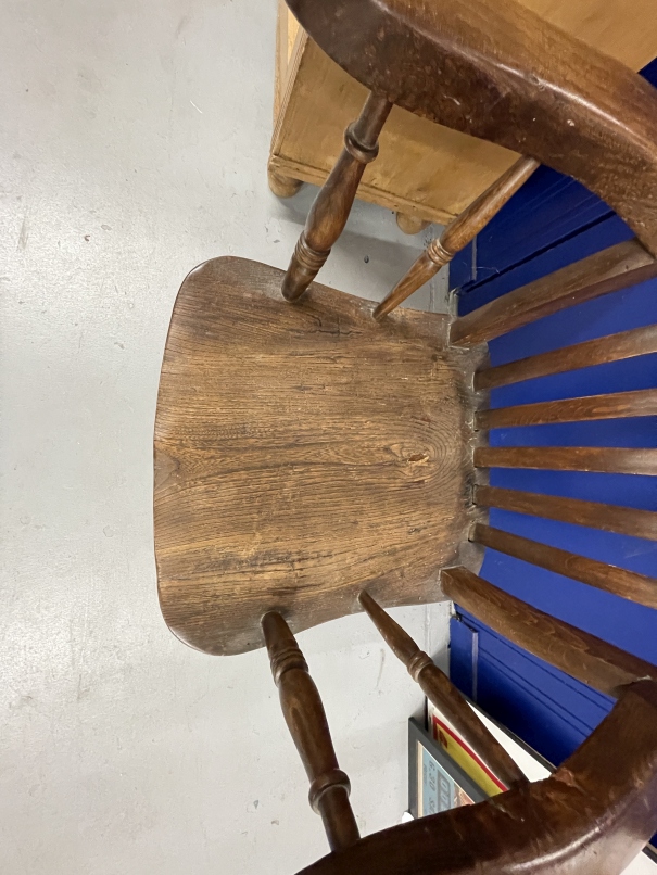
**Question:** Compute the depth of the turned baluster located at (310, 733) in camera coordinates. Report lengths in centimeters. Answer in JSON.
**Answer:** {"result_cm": 45.4}

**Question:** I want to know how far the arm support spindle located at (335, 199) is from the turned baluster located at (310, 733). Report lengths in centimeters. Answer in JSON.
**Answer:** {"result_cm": 41.0}

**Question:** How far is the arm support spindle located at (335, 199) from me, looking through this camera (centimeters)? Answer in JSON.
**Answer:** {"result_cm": 47.3}

